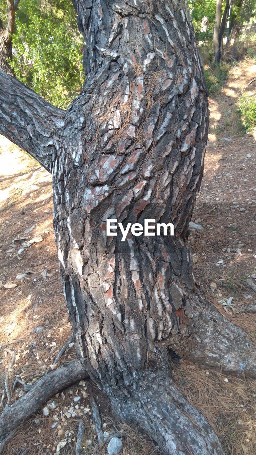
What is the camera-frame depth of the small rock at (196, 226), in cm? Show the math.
Edge pixels: (189, 224), (203, 229)
True size parallel to the image plane ≈ 15.8 cm
Size in the image = √((203 - 189)² + (229 - 224)²) = 15 px
Focal length ≈ 300 px
Depth = focal length × true size / size in the image = 300 × 15.8 / 15 = 316.0 cm
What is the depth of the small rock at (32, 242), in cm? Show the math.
Edge pixels: (22, 246), (43, 237)
True size parallel to the image plane ≈ 27.3 cm
Size in the image = √((43 - 22)² + (246 - 237)²) = 23 px
Depth = focal length × true size / size in the image = 300 × 27.3 / 23 = 356.1 cm
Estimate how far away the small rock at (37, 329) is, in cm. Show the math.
Edge pixels: (30, 330), (44, 328)
True size parallel to the image plane ≈ 10.8 cm
Size in the image = √((44 - 30)² + (330 - 328)²) = 14 px
Depth = focal length × true size / size in the image = 300 × 10.8 / 14 = 231.4 cm
